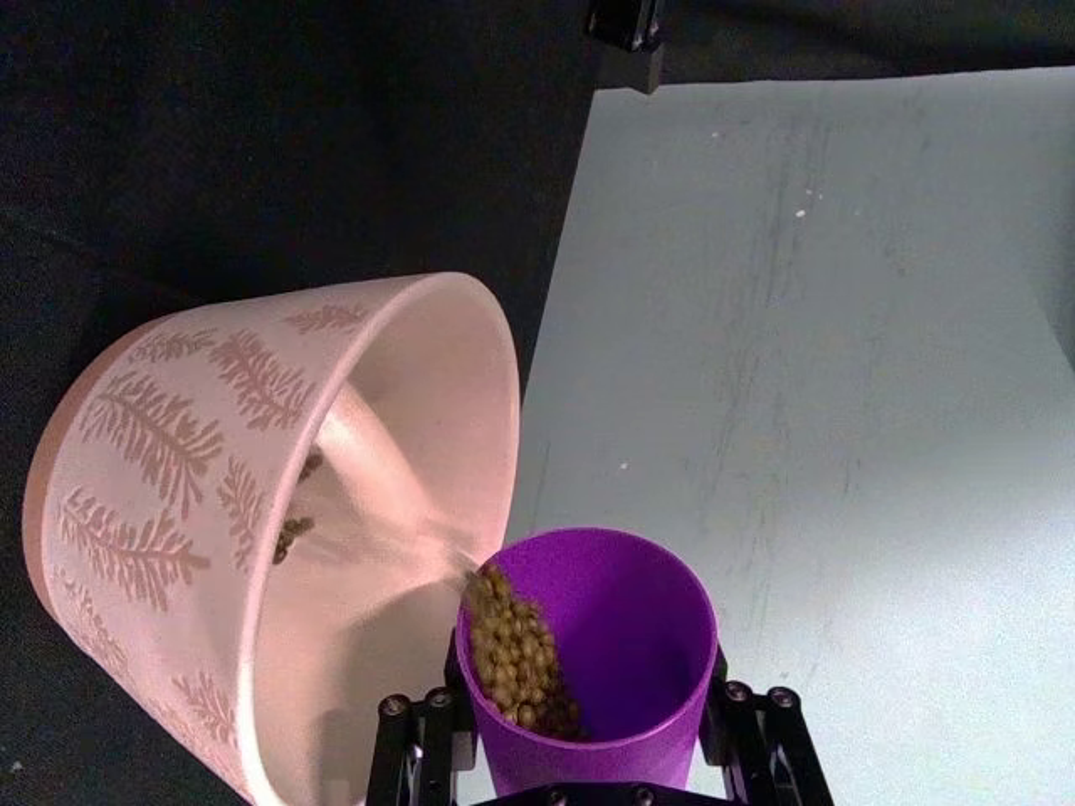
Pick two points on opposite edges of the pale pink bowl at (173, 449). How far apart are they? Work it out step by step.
Actual span ≈ 10.2 cm
Opposite edges: (167, 727), (362, 283)
Span in pixels = √((362 − 167)² + (727 − 283)²) = 485 px
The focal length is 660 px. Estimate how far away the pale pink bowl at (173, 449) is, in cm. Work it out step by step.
Depth = focal length × actual span / span in pixels = 660 × 10.2 / 485 = 13.9 cm
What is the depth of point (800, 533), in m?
0.693
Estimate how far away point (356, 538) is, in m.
0.228
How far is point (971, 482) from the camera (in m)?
0.663
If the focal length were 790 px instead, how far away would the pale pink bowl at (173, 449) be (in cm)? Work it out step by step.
Depth = focal length × actual span / span in pixels = 790 × 10.2 / 485 = 16.6 cm
